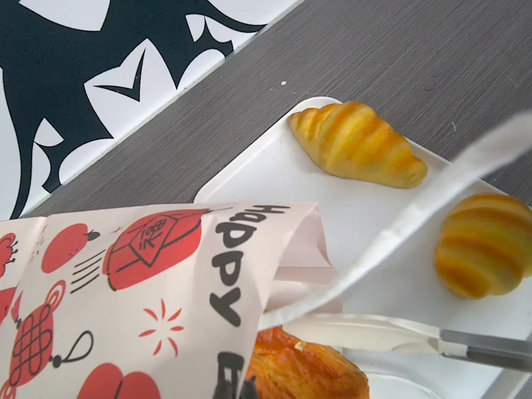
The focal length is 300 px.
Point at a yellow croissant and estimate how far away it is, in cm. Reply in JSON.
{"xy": [350, 141], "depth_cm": 29.9}
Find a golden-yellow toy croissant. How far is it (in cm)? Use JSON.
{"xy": [491, 250], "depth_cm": 23.0}
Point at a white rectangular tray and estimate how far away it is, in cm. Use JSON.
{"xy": [271, 173], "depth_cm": 35.0}
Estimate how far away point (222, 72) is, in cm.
45.4
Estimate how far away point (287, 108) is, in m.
0.395
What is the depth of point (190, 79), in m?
0.483
